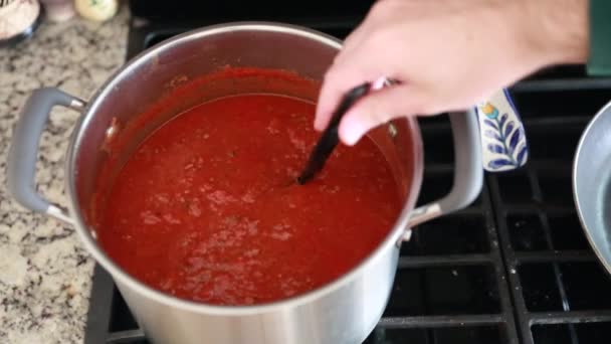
Question: Which has the larger distance to the camera, the white ceramic object or the pot handle at pixel (30, 150)?
Answer: white ceramic object

Question: How far off is the pot rim at pixel (216, 308) from whoever took this picture, in m?
Answer: 0.733

Question: In terms of distance to the camera, which is greater: the point at (458, 117) or the point at (406, 284)?
Answer: point at (406, 284)

Question: please estimate depth for the spoon in sauce
Use m.
Answer: 0.815

Question: Compare the point at (479, 261) with the point at (407, 82): which one is closer to the camera?
Answer: point at (407, 82)

Question: distance camera the spaghetti sauce in pot at pixel (245, 205)
Use m.
Answer: 0.901

